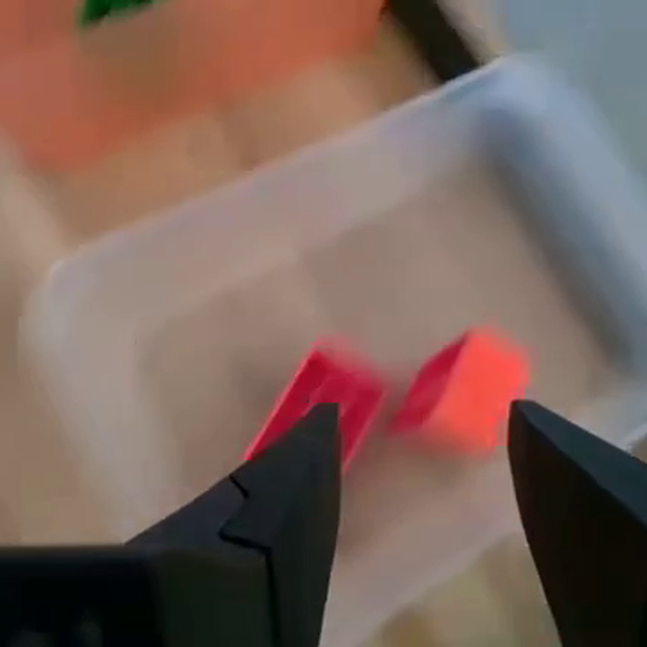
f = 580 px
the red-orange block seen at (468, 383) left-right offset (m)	right: 0.015
